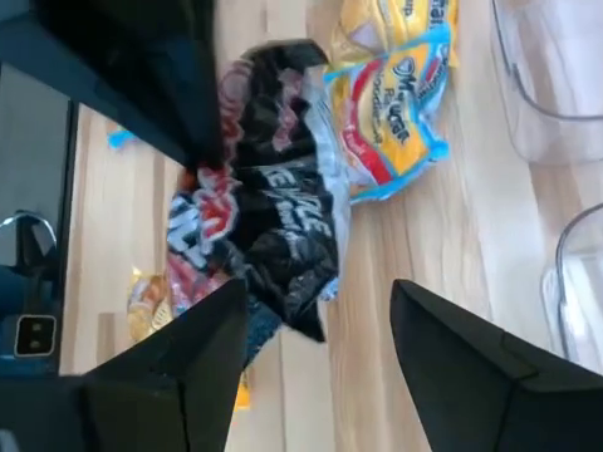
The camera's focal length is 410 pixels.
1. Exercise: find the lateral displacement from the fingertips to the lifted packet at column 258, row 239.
Looks like 0.8 in left.
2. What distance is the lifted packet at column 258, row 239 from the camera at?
Looks like 5.0 in.
